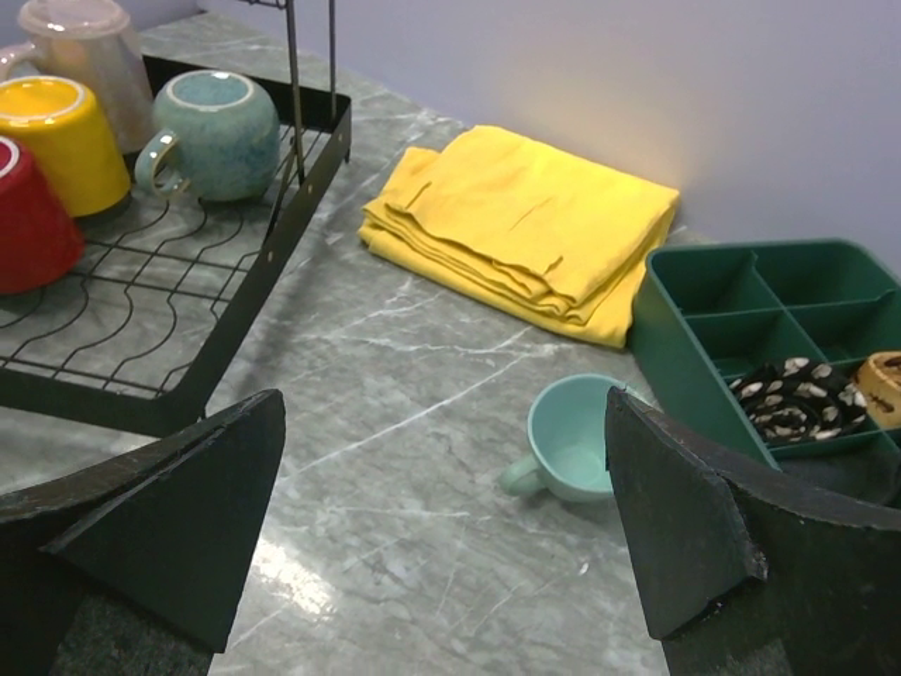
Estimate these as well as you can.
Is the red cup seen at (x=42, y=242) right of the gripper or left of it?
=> Left.
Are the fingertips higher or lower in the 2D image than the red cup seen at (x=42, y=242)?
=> Lower.
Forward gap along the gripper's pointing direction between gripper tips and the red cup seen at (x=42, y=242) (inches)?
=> 9.2 inches.
